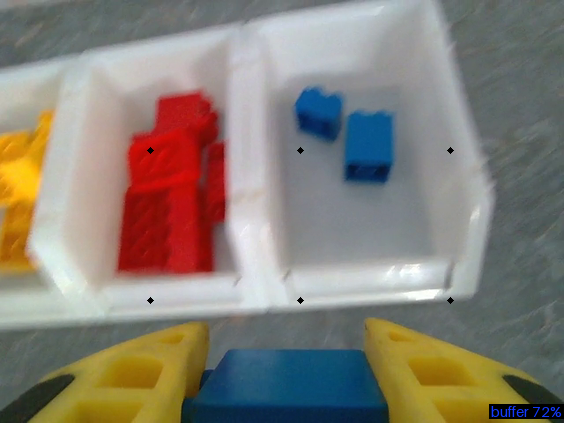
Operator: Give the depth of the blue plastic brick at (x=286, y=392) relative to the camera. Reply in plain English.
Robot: From where the picture was taken, the blue plastic brick at (x=286, y=392) is about 71 mm away.
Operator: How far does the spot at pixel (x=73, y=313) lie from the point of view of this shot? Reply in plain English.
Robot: The depth at the spot at pixel (x=73, y=313) is 222 mm.
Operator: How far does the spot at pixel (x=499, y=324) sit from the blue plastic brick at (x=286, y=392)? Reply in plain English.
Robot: A string stretched from the blue plastic brick at (x=286, y=392) to the spot at pixel (x=499, y=324) would measure 199 mm.
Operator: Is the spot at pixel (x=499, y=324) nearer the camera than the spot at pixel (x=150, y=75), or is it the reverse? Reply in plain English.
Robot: For the spot at pixel (x=499, y=324) versus the spot at pixel (x=150, y=75), closer to the camera is the spot at pixel (x=499, y=324).
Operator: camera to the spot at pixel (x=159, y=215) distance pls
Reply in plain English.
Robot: The distance between the lens and the spot at pixel (x=159, y=215) is 251 mm.
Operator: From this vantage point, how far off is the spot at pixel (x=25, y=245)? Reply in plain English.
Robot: The estimated depth of the spot at pixel (x=25, y=245) from the camera is 265 mm.
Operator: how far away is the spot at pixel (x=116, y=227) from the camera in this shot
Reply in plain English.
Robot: Seen from the camera, the spot at pixel (x=116, y=227) lies at a depth of 248 mm.
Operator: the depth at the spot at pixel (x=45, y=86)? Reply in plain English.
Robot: Along the camera's viewing axis, the spot at pixel (x=45, y=86) is 256 mm out.
